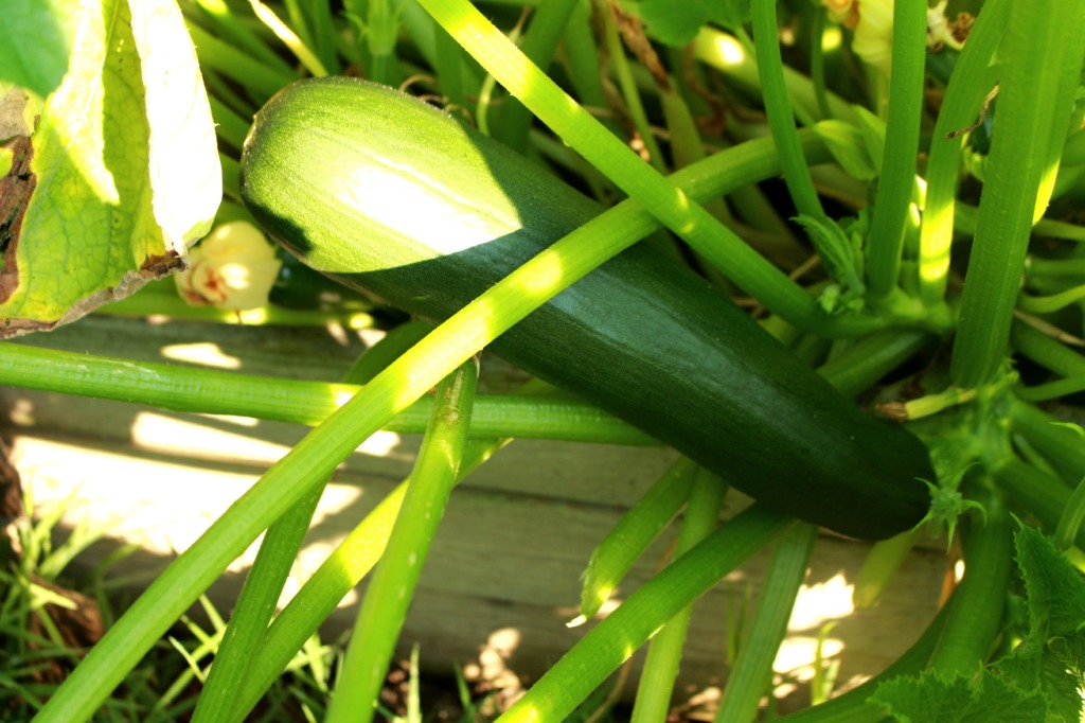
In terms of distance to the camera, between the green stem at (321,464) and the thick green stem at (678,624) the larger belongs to the thick green stem.
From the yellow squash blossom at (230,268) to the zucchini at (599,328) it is 0.237 m.
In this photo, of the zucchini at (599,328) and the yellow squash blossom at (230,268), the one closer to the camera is the zucchini.
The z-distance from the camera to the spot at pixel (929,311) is 0.777 m.
